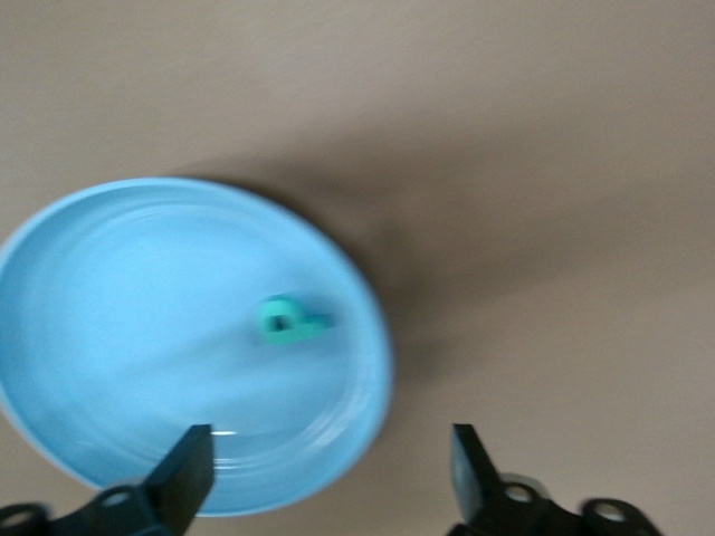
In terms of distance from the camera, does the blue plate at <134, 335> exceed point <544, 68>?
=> Yes.
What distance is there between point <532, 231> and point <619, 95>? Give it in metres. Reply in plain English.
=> My estimate is 0.071 m.
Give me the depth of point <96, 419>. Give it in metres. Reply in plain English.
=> Roughly 0.239 m from the viewpoint.
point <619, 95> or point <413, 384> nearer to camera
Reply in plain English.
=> That would be point <619, 95>.
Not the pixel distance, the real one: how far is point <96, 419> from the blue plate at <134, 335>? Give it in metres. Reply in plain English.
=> Roughly 0.058 m in a straight line.
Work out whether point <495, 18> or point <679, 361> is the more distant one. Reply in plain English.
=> The more distant is point <679, 361>.
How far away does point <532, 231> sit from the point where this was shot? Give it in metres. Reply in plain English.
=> Looks like 0.217 m.
